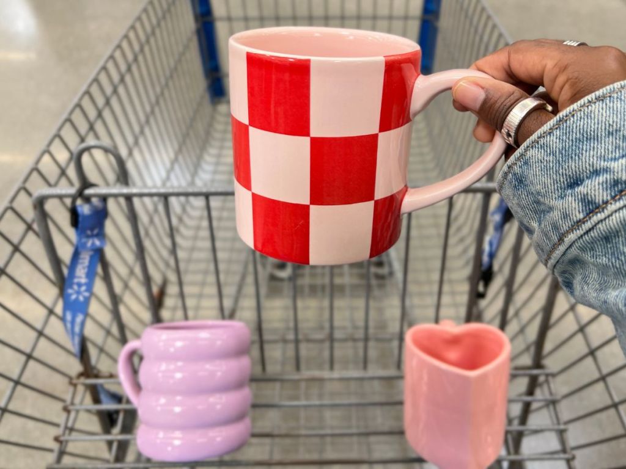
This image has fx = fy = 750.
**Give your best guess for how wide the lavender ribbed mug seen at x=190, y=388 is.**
I'd put it at 90 mm.

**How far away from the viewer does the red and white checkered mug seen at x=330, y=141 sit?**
About 368 mm.

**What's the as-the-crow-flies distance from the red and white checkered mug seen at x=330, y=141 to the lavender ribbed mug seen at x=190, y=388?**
Roughly 230 mm.

